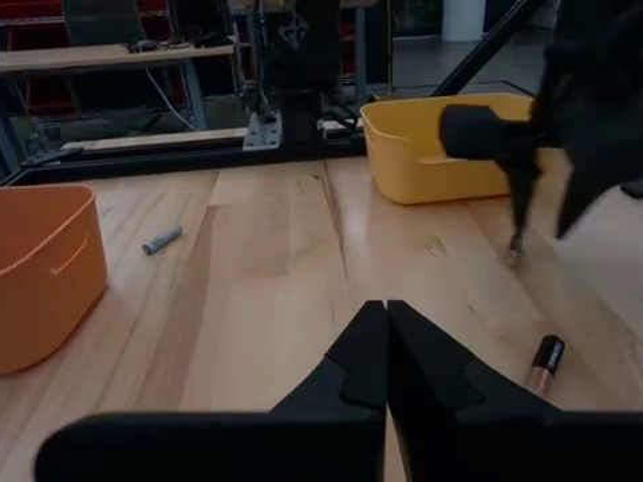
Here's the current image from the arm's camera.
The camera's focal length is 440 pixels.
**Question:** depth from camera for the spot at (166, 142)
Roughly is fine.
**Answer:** approx. 66 cm

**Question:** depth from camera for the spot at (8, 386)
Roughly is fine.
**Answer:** approx. 28 cm

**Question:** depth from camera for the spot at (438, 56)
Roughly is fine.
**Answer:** approx. 472 cm

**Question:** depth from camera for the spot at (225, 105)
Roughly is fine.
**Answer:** approx. 357 cm

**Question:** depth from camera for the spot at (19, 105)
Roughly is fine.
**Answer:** approx. 323 cm

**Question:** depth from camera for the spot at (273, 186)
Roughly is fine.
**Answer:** approx. 53 cm

